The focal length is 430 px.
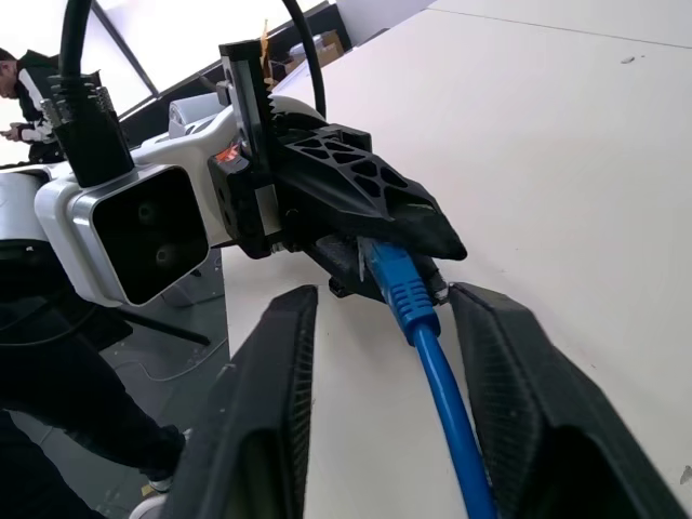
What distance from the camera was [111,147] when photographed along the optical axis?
150 mm

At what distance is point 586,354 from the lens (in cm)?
18.2

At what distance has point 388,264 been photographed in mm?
117

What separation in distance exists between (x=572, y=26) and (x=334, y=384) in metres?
0.392

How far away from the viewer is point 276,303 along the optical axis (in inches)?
3.39

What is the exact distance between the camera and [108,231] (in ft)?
0.467

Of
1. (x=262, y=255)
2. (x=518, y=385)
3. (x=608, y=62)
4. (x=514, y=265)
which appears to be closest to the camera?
(x=518, y=385)

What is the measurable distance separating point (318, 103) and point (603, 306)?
6.62 inches

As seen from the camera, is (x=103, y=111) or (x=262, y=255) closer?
(x=103, y=111)

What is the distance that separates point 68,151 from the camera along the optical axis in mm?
142

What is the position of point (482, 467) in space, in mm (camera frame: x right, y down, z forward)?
(25, 37, 75)

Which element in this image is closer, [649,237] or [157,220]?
[157,220]

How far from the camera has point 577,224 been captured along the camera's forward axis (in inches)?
9.12

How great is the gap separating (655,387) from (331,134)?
159 millimetres

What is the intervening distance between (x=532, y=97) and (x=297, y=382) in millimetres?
343

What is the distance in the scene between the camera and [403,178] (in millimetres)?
133

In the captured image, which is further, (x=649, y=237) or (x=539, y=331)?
(x=649, y=237)

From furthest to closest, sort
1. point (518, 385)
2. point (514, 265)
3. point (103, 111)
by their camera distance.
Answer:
point (514, 265) → point (103, 111) → point (518, 385)

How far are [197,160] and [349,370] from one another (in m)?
0.131

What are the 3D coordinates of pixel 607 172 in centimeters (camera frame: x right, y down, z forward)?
(15.6, -5.1, 24.8)

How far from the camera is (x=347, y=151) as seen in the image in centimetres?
14.5

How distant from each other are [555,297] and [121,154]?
0.199 metres

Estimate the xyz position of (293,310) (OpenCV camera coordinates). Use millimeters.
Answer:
(-9, 10, 81)
